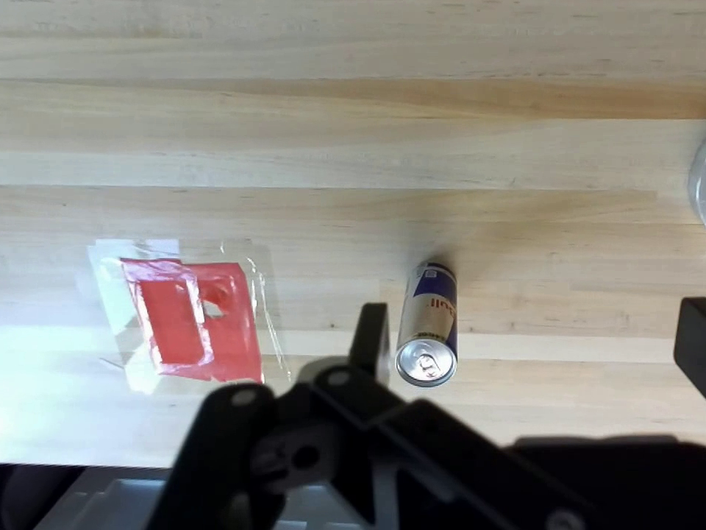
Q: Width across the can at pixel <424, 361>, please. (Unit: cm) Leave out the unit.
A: 4.9
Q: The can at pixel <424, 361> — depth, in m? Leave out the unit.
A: 0.446
